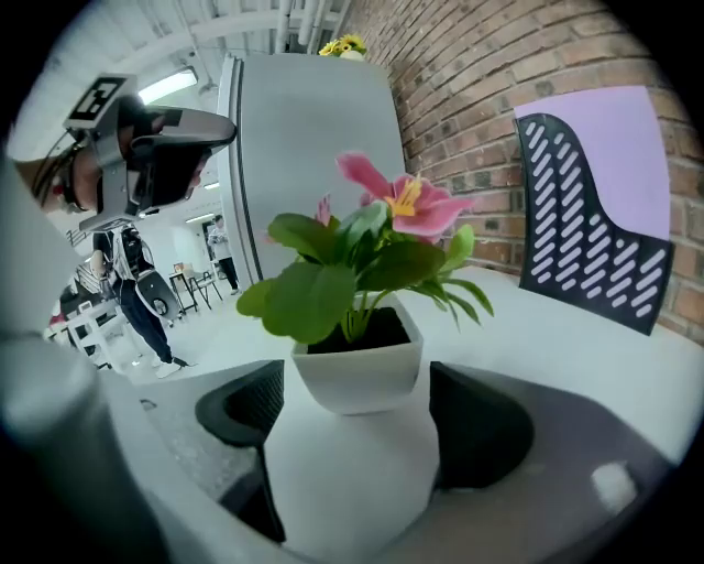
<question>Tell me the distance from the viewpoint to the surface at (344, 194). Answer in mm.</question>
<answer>Maybe 438 millimetres.</answer>
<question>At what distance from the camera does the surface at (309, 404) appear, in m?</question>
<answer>Roughly 0.151 metres from the viewpoint.</answer>
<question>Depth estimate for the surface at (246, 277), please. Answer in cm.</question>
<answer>I'd estimate 39.4 centimetres.</answer>
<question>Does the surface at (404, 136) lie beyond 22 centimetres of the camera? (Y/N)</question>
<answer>Y</answer>
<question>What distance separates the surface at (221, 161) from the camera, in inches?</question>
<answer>It's about 11.7 inches away.</answer>
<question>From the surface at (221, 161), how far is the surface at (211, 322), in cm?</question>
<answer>254.8 centimetres</answer>
